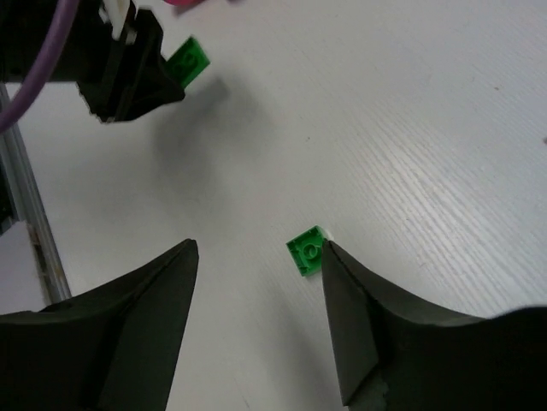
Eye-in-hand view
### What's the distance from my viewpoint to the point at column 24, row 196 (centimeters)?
Approximately 48.4 cm

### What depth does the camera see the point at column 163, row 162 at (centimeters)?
Approximately 38.9 cm

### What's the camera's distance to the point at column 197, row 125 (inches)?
Approximately 14.9 in

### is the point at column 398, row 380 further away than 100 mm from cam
No

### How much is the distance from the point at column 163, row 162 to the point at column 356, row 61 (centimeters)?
Approximately 23.5 cm

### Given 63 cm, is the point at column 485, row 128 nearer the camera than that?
Yes

